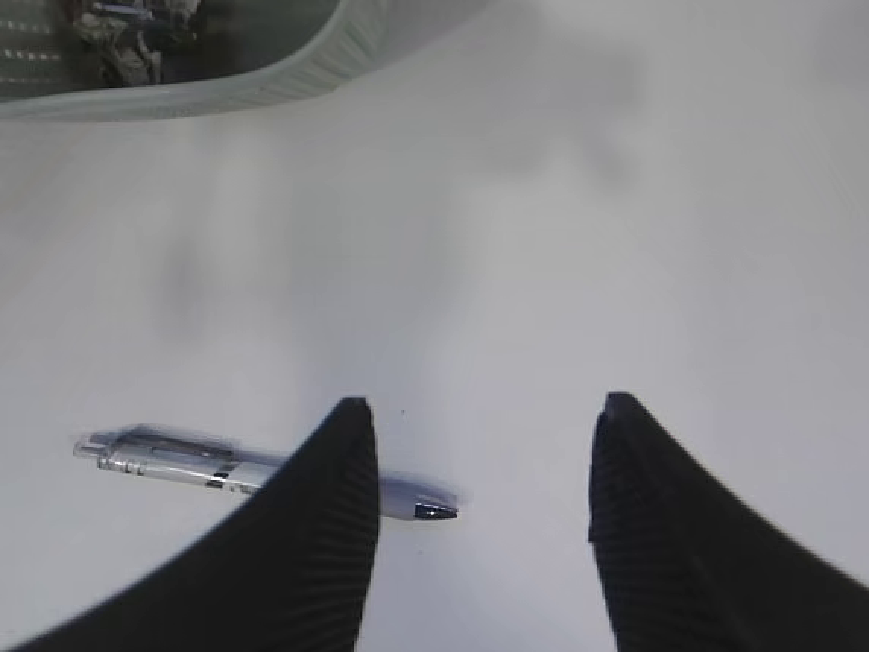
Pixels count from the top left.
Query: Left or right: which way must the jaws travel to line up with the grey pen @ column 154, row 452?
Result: It's left for the grey pen @ column 154, row 452.
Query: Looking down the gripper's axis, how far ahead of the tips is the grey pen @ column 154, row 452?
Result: Something like 13.6 cm.
